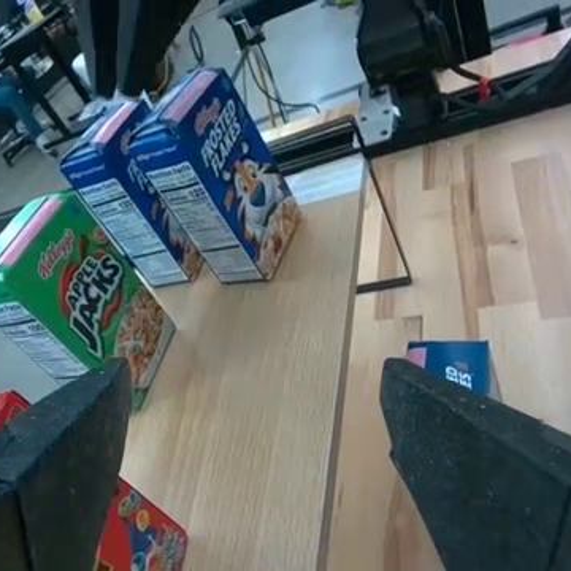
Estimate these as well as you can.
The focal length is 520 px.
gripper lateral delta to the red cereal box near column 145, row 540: left: 38 mm
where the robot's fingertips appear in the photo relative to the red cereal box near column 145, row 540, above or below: above
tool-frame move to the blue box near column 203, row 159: left: 15 mm, then up: 24 mm, then forward: 217 mm
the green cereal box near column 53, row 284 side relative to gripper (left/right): left
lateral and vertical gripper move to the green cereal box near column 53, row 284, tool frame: left: 95 mm, then down: 36 mm
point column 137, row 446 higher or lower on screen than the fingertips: lower
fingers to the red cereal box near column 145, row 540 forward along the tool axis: 69 mm
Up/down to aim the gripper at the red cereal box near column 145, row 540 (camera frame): down
